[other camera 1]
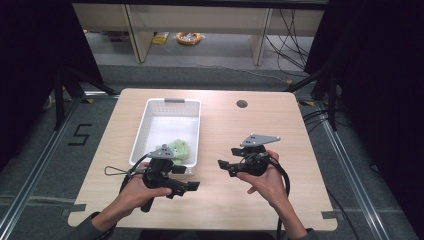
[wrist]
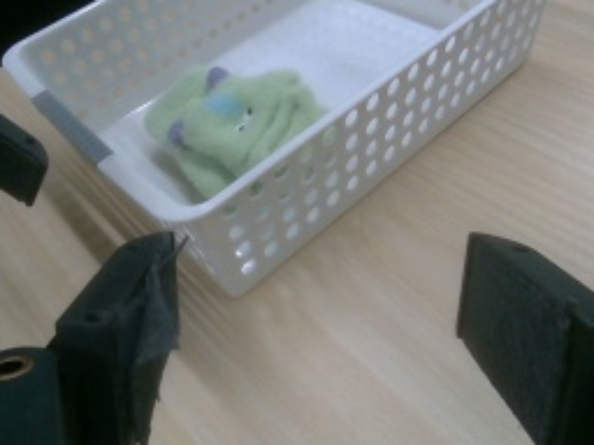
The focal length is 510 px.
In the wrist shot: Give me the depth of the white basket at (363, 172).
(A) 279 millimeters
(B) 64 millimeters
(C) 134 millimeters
A
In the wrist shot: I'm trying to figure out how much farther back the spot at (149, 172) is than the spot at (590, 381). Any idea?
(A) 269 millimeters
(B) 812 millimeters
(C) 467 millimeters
A
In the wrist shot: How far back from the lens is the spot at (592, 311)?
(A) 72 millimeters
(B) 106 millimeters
A
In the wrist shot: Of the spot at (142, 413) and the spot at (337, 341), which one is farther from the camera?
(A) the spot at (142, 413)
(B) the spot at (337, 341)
B
